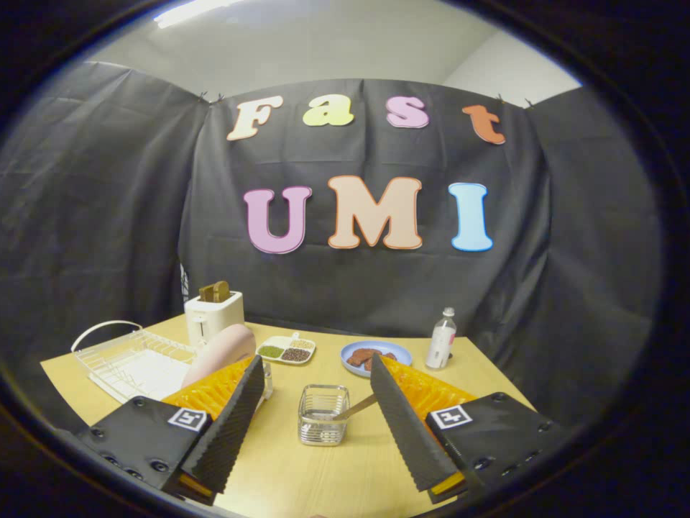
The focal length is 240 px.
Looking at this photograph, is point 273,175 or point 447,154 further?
point 273,175

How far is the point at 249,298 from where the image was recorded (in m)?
0.95

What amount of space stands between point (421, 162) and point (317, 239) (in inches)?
21.65

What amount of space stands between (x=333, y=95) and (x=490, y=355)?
1505mm

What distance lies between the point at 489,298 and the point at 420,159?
66.8 centimetres

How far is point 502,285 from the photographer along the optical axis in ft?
2.46

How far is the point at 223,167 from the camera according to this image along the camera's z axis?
3.090 feet

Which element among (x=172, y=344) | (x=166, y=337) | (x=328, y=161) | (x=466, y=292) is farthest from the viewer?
(x=328, y=161)

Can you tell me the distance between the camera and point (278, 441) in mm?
254

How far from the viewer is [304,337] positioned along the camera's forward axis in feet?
2.41

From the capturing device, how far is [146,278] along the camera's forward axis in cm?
79.2

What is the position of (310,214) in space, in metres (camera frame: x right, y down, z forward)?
(-0.132, -0.200, 0.904)

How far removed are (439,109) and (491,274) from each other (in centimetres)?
84.5

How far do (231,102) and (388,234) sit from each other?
1265 mm

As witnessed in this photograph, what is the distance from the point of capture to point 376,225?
860mm

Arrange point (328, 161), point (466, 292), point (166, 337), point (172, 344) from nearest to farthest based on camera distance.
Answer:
point (172, 344) < point (166, 337) < point (466, 292) < point (328, 161)

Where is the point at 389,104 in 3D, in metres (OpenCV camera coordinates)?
(0.226, -0.812, 0.843)

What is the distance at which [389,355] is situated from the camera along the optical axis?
0.59 metres

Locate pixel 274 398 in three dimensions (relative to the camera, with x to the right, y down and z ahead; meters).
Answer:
(-0.137, 0.323, 0.382)

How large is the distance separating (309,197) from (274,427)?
0.87 metres

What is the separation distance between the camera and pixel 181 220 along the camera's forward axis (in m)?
0.96

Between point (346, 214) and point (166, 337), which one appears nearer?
point (166, 337)

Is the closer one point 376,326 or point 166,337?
point 166,337
